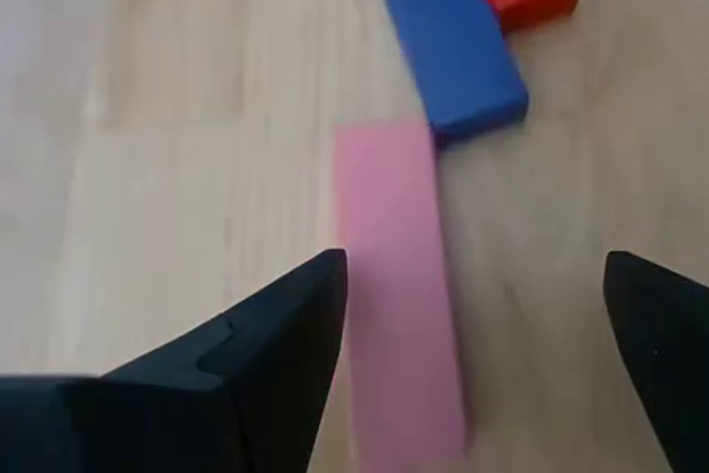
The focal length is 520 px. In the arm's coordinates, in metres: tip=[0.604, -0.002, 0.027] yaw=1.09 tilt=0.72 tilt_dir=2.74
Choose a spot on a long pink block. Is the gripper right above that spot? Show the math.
Long pink block: pixel (402, 340)
Going straight down, the gripper lands at: (475, 296)
Gap right in the picture ≈ -0.016 m
Gap up in the picture ≈ -0.012 m
Picture right, in the arm's axes = (cos(yaw), sin(yaw)) = (cos(1.09), sin(1.09)) = (0.462, 0.887)
Picture up, in the arm's axes = (-sin(yaw), cos(yaw)) = (-0.887, 0.462)
Move = gap right × picture right + gap up × picture up = -0.016 × (0.462, 0.887) + (-0.012) × (-0.887, 0.462) = (0.003, -0.020) m
Target = tip + move = (0.604, -0.002) + (0.003, -0.020) = (0.607, -0.022) m
Length of the move = √(0.003² + (-0.020)²) = 0.02022 m
Lined up (within 0.02 m)? 0.02022 ≥ 0.02, so no
